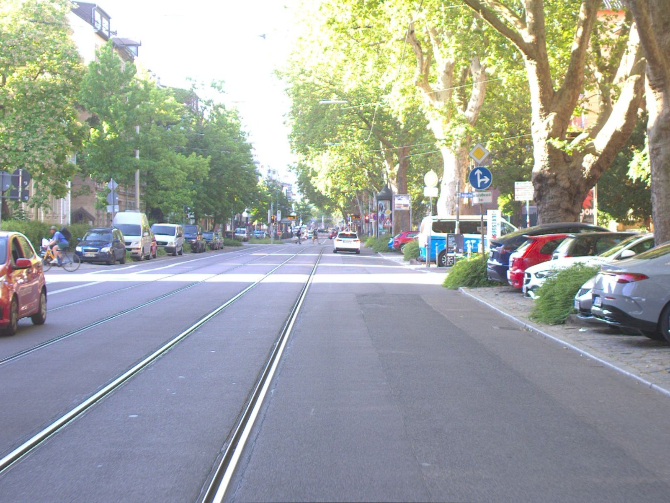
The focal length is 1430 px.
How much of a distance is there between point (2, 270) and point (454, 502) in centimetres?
1343

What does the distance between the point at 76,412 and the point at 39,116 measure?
194 ft

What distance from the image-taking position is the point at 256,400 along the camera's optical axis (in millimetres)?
12946

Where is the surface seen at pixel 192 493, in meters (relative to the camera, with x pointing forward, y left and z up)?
(8.41, 0.84, -1.41)

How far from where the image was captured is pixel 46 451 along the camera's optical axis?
10155 millimetres

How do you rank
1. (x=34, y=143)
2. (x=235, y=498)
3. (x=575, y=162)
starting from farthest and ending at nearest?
(x=34, y=143) > (x=575, y=162) > (x=235, y=498)

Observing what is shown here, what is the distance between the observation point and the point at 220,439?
10422 mm

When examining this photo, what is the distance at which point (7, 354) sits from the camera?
17418 millimetres

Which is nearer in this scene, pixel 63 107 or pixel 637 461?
pixel 637 461

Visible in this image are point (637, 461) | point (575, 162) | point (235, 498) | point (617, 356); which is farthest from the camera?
point (575, 162)

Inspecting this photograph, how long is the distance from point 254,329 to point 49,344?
3.83m

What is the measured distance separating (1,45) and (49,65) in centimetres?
500

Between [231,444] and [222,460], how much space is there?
69 centimetres

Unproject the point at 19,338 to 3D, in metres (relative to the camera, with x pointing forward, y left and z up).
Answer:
(20.03, 4.40, -1.20)

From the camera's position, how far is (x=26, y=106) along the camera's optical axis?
69.6 meters

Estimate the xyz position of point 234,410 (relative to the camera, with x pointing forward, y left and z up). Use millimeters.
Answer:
(12154, 854, -1331)

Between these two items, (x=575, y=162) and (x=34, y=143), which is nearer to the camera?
(x=575, y=162)

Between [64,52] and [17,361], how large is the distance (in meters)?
54.8

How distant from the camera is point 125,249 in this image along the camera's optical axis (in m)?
62.1

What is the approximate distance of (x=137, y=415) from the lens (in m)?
11.7

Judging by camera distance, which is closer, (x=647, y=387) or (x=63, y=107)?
(x=647, y=387)

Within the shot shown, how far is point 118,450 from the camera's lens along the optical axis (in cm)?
1013

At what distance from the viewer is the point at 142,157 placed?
6777 centimetres
